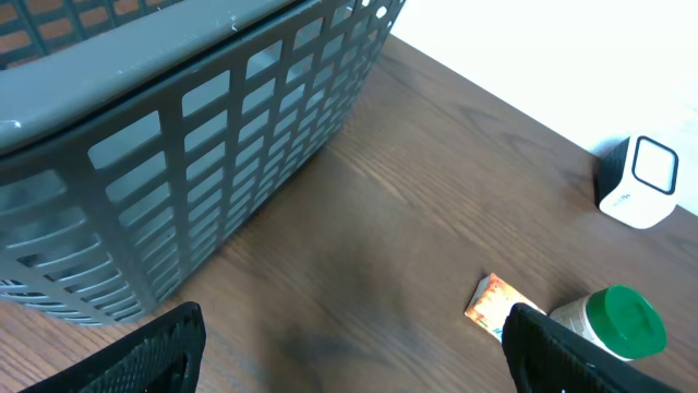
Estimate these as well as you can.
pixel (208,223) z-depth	25.4 cm
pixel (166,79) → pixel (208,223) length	17.3 cm
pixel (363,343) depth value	33.5 cm
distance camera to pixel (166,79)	9.7 cm
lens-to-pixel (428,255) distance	40.9 cm
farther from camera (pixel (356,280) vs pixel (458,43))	pixel (458,43)
